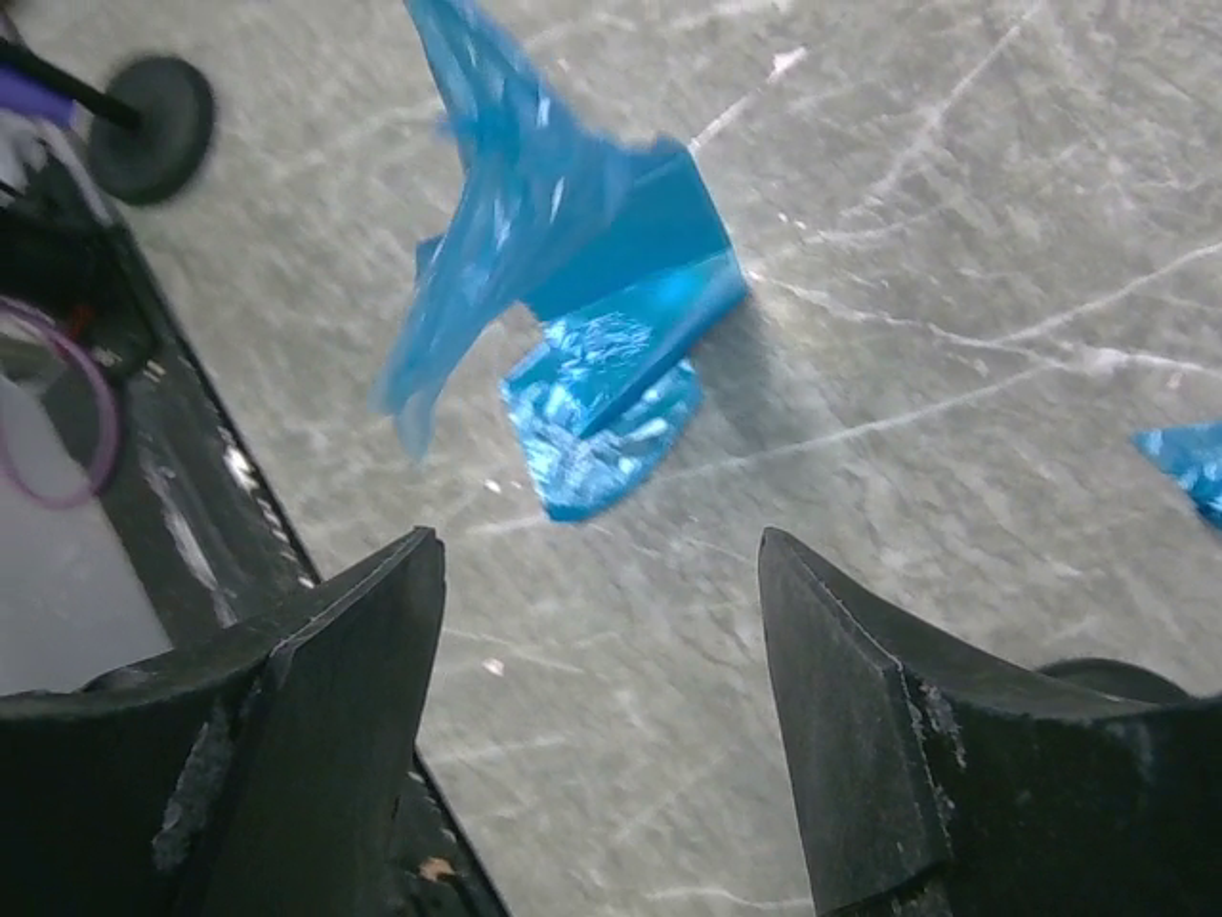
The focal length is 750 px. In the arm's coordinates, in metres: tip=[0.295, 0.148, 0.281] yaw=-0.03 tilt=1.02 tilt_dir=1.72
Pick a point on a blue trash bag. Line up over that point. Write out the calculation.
Blue trash bag: pixel (1186, 453)
Where the gripper would land: (759, 544)
Error right in the image: about 0.202 m
Error up in the image: about 0.042 m
Image right, in the arm's axes = (cos(yaw), sin(yaw)) = (cos(-0.03), sin(-0.03)) = (1.000, -0.030)
Image up, in the arm's axes = (-sin(yaw), cos(yaw)) = (0.030, 1.000)
Move = error right * image right + error up * image up = 0.202 * (1.000, -0.030) + 0.042 * (0.030, 1.000) = (0.203, 0.036) m
Goal = tip + move = (0.295, 0.148) + (0.203, 0.036) = (0.498, 0.184) m
Length of the move = sqrt(0.203^2 + 0.036^2) = 0.206 m
Lined up before the move (within 0.02 m)? 0.206 >= 0.02, so no
